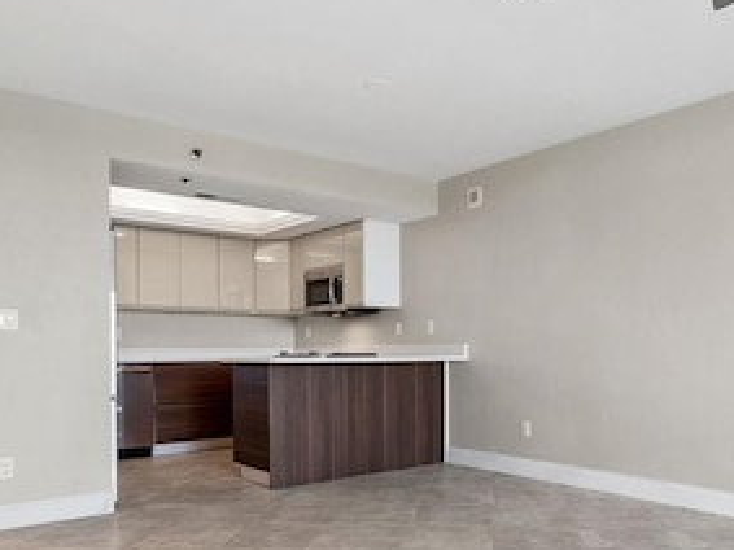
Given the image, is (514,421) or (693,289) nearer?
(693,289)

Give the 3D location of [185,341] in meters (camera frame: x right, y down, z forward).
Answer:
(-1.94, 0.79, 7.38)

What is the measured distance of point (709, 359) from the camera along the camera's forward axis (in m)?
3.65

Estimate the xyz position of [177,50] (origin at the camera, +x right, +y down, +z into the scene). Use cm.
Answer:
(-90, -109, 351)

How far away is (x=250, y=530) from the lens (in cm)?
358

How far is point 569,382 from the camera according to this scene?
4.54 m

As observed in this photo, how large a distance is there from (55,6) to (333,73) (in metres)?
1.28

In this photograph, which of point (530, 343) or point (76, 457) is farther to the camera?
point (530, 343)

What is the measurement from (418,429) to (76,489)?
263 cm

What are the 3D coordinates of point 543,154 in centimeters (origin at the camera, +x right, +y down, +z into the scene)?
(141, -91, 495)

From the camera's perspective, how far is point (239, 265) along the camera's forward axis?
24.4 feet

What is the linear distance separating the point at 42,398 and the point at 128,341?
303 cm

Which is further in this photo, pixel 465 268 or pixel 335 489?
pixel 465 268

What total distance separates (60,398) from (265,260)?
141 inches

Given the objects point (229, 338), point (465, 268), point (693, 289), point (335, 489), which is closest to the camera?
point (693, 289)

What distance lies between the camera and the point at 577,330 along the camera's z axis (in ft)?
14.9

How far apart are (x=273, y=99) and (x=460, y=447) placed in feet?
10.6

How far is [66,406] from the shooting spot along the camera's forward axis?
13.4 ft

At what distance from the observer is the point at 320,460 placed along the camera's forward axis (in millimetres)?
4908

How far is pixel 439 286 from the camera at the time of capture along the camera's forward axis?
588 centimetres

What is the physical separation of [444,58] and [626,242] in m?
1.82

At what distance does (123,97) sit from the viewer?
417 centimetres

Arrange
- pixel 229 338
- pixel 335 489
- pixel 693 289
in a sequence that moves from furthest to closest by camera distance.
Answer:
pixel 229 338
pixel 335 489
pixel 693 289
